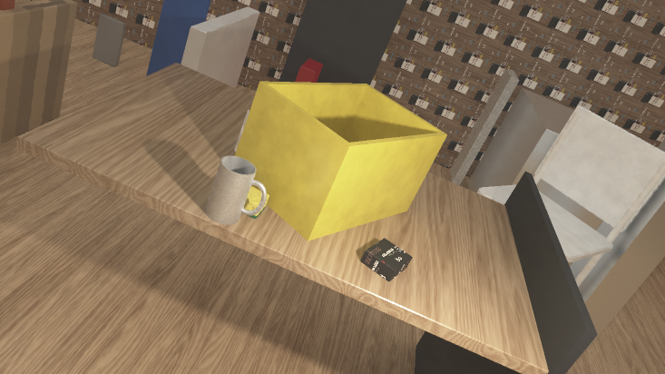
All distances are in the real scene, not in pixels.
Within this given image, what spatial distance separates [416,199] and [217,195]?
0.638 meters

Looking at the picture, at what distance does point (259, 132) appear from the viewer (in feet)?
3.776

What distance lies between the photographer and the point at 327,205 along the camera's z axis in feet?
3.537

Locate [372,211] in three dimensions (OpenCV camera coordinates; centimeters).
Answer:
(8.9, 5.6, 125.0)

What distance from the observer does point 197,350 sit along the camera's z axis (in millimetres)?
1564

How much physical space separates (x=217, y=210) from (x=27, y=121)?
5.026 feet

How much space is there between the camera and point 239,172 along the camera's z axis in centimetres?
106.3

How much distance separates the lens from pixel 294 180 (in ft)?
3.631

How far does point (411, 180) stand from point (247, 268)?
88.5 centimetres

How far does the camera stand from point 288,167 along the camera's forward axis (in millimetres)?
1112

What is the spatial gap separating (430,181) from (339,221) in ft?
1.813

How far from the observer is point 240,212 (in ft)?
3.471

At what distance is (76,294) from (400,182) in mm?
997

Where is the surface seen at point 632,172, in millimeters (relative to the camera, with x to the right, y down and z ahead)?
(1144, -53, 2175)

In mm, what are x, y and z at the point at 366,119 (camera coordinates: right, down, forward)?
(88, -173, 1425)

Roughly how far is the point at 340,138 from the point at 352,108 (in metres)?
0.411

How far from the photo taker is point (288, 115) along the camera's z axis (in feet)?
3.595

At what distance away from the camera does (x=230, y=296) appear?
5.955ft
